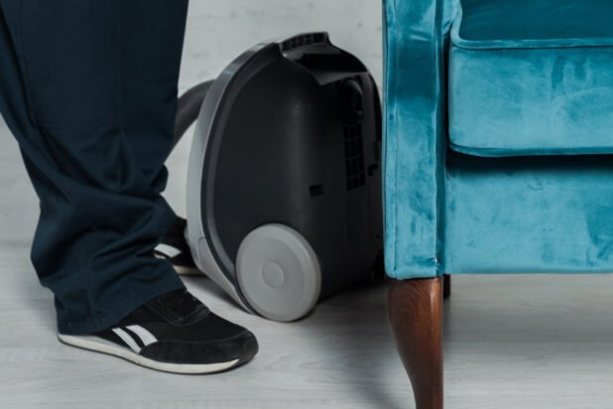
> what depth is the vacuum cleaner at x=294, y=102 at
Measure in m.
Around 2.368 metres.
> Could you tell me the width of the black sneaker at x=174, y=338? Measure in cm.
roughly 10.8 centimetres
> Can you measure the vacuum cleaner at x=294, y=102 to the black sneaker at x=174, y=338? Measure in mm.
That's roughly 356 millimetres.
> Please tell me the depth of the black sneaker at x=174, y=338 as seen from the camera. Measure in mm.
Depth: 2269 millimetres.
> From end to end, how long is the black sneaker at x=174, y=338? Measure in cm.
It measures roughly 26.0 centimetres.
